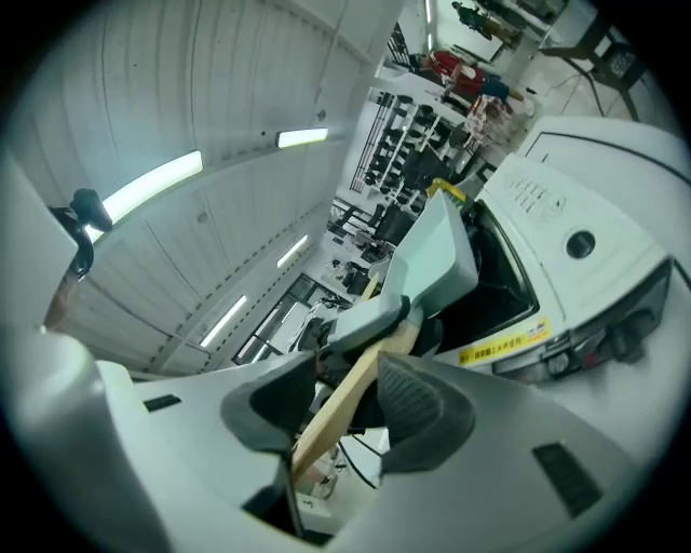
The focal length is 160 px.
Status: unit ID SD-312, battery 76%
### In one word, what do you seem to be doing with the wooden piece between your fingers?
Gripping

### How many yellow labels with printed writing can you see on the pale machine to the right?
There is one yellow label on it.

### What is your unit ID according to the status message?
My unit ID is SD-312.

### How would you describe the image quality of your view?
Fisheye-distorted, slightly soft, with dark corners

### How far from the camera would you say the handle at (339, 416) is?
About 0.09 metres.

